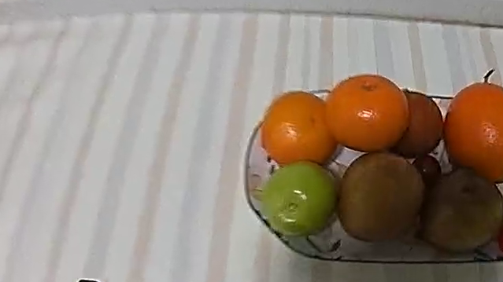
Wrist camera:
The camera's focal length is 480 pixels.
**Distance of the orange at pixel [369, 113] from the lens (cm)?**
I'd estimate 33.6 centimeters.

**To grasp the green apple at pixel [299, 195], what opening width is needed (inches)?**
The green apple at pixel [299, 195]: about 2.1 inches.

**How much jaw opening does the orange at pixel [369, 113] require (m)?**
0.060 meters

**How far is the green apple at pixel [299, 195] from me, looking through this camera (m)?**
Estimated at 0.325 meters.

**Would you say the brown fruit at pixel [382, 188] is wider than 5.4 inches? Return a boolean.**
false

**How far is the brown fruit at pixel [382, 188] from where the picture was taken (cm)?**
Maybe 32.4 centimeters.

